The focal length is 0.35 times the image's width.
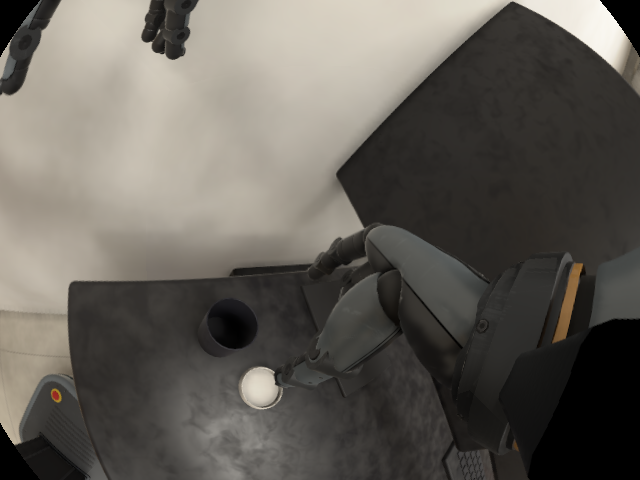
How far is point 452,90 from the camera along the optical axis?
27.4 cm

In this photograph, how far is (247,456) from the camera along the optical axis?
0.21 meters

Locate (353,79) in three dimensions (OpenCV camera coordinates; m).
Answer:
(0.053, -0.255, 0.286)

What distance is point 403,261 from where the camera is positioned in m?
0.09

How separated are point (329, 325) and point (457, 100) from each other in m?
0.40

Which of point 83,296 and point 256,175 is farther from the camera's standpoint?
point 256,175

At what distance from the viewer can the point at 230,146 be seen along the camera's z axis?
32.3cm

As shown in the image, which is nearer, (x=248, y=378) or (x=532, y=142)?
(x=532, y=142)

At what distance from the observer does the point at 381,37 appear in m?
0.22

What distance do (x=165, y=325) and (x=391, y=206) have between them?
0.43m

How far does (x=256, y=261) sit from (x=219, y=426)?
0.56 meters

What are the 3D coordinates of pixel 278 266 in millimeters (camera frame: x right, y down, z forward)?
(-159, 102, 840)

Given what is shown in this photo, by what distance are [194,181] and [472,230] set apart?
1.540 feet

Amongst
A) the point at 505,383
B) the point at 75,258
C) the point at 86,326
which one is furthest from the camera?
the point at 75,258

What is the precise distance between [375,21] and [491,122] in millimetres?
227

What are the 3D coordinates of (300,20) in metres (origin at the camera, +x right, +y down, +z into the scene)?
(-0.024, -0.274, 0.179)

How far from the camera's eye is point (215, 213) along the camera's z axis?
0.45 metres

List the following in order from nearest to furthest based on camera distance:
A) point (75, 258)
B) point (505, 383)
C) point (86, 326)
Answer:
1. point (505, 383)
2. point (86, 326)
3. point (75, 258)

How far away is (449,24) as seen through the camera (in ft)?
0.66

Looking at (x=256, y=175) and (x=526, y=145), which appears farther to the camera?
(x=256, y=175)

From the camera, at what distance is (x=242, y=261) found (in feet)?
2.30

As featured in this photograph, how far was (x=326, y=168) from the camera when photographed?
462 mm

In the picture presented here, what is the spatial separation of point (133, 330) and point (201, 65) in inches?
14.87
